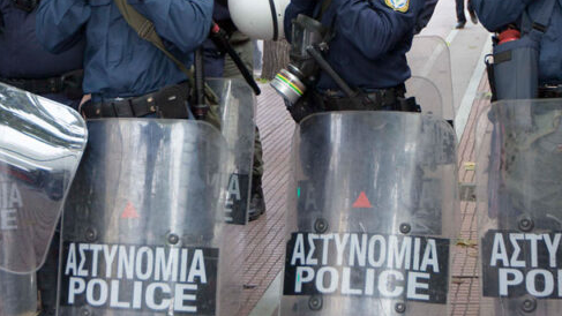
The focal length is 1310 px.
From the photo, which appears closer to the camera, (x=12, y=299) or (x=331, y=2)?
(x=331, y=2)

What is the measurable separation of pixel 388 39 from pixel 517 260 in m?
0.89

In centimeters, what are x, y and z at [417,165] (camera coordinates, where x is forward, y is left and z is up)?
(453, -47, -3)

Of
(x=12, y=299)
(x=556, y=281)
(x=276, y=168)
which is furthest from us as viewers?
(x=276, y=168)

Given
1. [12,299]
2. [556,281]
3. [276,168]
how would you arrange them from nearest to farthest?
1. [556,281]
2. [12,299]
3. [276,168]

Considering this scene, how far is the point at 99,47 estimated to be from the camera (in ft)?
15.7

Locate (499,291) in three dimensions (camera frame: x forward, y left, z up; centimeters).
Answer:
(453, -75, -46)

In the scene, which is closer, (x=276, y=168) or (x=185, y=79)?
(x=185, y=79)

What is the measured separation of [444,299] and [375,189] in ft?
1.46

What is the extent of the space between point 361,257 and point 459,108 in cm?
691

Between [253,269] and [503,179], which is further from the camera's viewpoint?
[253,269]

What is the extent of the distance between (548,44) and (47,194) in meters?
1.83

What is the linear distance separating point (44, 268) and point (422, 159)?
179 centimetres

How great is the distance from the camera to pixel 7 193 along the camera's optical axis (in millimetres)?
4479

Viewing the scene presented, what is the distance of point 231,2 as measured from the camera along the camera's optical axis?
5.40 metres

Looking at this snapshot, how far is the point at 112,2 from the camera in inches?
186

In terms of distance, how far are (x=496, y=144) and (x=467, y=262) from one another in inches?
91.3

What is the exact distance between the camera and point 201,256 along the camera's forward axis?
449cm

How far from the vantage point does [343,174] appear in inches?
180

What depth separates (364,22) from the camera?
4.58 m

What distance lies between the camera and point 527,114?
4.45m

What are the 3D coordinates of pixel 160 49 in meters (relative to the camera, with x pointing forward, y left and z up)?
(4.73, 0.44, 0.40)

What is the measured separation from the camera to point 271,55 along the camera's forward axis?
1311cm
